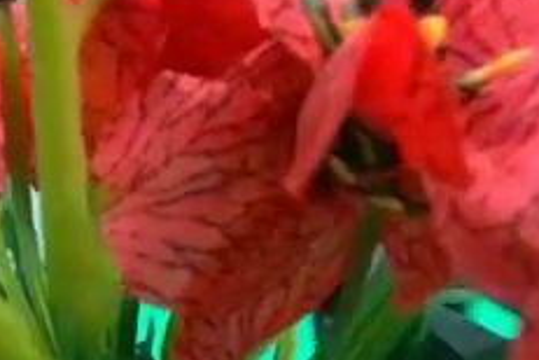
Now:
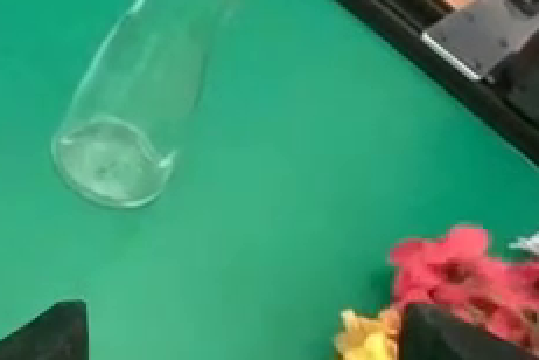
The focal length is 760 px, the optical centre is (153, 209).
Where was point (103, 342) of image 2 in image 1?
out of view
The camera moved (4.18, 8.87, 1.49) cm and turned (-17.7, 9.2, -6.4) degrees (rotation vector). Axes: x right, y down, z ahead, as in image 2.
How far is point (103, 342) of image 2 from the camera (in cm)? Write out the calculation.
Match in image 1: out of view, so can't triangulate
Estimated depth ~ 31.5 cm
